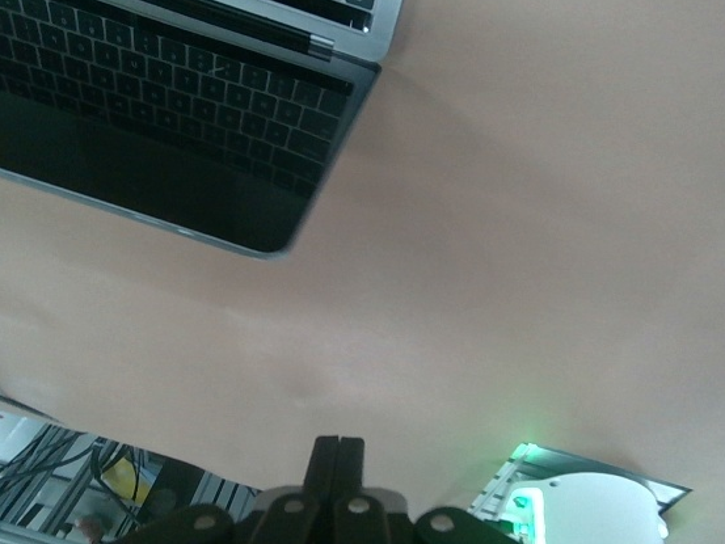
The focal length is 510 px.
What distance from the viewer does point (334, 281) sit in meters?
0.44

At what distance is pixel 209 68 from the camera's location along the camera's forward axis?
0.29 metres

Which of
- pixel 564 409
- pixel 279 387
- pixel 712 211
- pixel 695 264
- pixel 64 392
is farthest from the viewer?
pixel 64 392

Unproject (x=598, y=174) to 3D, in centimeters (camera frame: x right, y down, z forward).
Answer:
(16.2, -6.7, 34.4)

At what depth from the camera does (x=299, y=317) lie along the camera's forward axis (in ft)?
1.56

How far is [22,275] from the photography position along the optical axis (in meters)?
0.51

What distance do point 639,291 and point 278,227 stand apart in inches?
12.90

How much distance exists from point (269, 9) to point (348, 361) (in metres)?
0.31

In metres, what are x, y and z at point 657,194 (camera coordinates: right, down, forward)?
(0.204, -0.053, 0.344)

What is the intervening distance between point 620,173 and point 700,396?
9.79 inches

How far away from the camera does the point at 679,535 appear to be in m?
0.59

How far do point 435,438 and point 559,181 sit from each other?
1.056 feet

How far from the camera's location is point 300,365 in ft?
1.69

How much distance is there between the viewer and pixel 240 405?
577 mm

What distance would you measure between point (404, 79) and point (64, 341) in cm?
46.9

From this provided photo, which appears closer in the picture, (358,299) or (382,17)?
(382,17)

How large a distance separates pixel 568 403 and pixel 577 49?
1.068 ft

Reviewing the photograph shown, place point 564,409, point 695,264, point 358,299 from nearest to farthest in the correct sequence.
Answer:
point 695,264, point 358,299, point 564,409

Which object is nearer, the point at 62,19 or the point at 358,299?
the point at 62,19

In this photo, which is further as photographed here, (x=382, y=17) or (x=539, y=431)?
(x=539, y=431)

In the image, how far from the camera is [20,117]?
21.8 cm

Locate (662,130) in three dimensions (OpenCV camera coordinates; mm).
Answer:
(192, -91, 319)

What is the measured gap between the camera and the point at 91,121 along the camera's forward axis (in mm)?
224
